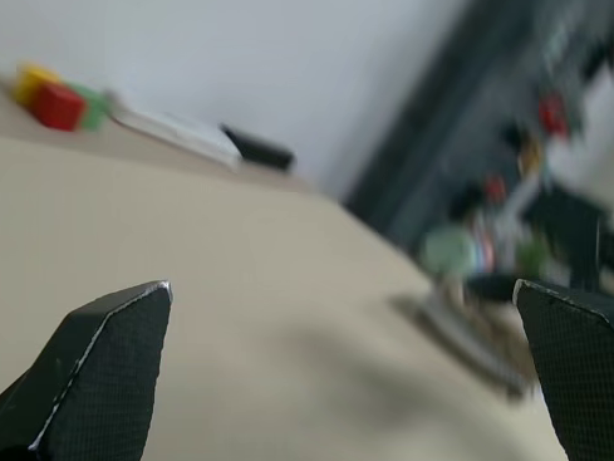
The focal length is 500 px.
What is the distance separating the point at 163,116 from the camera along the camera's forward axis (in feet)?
2.437

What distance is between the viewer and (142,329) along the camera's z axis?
8.7 centimetres

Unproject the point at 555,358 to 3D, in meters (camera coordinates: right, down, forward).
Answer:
(0.044, 0.023, 0.087)

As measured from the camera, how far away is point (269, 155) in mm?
909

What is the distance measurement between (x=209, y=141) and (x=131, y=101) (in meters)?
0.125

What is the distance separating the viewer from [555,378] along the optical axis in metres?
0.087

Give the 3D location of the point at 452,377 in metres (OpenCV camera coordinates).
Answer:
(0.159, 0.161, 0.535)

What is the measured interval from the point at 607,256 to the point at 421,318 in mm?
318

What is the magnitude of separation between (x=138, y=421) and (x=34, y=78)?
0.584 metres

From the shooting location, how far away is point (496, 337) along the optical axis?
1.913 feet

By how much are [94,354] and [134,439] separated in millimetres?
21

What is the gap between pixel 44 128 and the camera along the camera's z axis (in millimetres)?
540

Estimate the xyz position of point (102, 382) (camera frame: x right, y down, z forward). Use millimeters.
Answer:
(-29, 22, 69)

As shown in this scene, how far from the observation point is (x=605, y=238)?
0.343m

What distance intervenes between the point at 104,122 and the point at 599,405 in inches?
27.51

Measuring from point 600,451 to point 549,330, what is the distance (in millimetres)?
22

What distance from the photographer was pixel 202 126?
81.3cm

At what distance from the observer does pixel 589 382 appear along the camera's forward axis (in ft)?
0.253
